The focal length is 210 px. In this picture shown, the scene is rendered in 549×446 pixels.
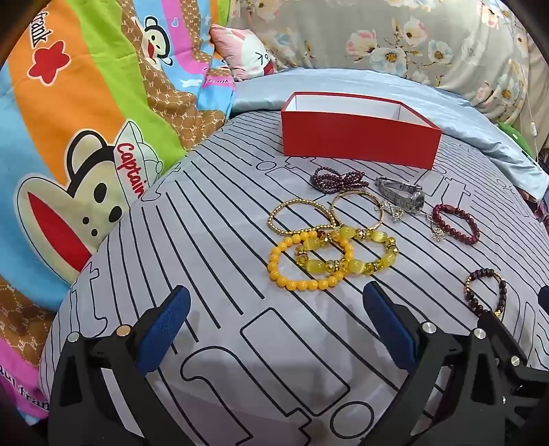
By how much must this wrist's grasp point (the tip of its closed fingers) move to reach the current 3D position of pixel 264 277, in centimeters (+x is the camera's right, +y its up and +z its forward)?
(-0.7, -0.6, 2.3)

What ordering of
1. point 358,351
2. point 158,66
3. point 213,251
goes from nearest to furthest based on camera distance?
point 358,351, point 213,251, point 158,66

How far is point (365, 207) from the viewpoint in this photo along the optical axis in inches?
7.86

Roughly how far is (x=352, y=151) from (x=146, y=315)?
28.0 centimetres

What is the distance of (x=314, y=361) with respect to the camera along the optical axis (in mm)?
105

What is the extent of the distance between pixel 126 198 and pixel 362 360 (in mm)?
312

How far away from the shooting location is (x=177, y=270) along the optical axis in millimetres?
161

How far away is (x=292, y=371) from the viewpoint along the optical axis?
0.102 meters

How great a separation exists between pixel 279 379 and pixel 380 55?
1357mm

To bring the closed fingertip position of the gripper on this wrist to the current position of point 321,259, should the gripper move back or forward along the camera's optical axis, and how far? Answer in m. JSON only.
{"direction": "forward", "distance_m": 0.030}

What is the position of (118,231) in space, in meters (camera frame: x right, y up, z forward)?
(-0.185, -0.010, 0.199)

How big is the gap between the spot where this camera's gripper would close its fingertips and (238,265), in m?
0.043

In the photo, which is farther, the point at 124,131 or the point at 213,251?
the point at 124,131

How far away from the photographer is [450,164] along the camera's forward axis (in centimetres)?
25.7

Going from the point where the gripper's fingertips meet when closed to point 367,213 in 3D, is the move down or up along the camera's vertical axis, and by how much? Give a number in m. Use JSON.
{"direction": "up", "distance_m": 0.044}

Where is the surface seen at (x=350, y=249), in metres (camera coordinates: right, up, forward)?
(0.060, -0.022, 0.161)

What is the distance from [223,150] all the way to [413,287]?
31.1 centimetres

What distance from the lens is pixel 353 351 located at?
10.6cm

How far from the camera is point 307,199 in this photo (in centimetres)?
20.9

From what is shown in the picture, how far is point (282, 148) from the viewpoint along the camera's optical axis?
305 millimetres

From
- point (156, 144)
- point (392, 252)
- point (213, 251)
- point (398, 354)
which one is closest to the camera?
point (398, 354)

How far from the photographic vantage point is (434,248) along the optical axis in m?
0.153

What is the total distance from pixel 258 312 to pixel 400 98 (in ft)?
2.362

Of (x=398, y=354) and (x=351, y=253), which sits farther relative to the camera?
(x=351, y=253)

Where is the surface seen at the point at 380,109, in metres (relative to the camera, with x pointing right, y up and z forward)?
(0.216, 0.232, 0.349)

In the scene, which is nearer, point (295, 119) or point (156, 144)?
point (295, 119)

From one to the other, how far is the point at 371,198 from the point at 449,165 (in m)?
0.208
